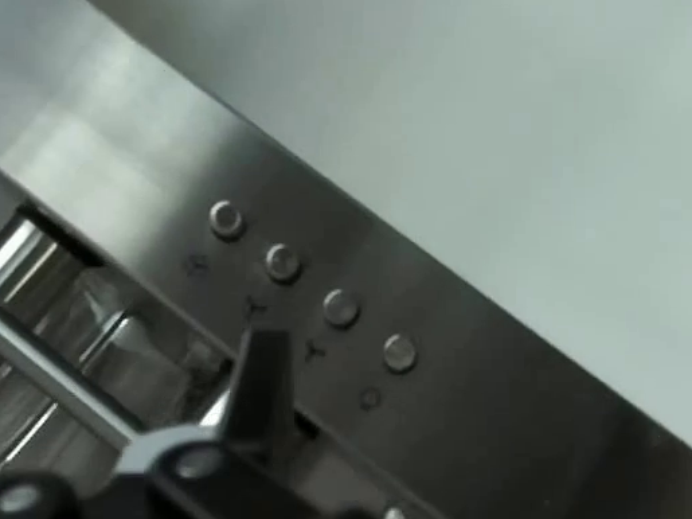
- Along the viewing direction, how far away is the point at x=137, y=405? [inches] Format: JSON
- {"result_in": 10.8}
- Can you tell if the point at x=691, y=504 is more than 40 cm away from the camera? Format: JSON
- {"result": false}
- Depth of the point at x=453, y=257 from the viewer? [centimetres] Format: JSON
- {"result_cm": 75.3}
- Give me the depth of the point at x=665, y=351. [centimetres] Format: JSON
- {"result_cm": 73.0}
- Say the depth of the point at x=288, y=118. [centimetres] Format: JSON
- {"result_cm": 78.2}
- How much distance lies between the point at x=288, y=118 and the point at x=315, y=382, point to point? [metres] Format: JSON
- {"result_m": 0.572}
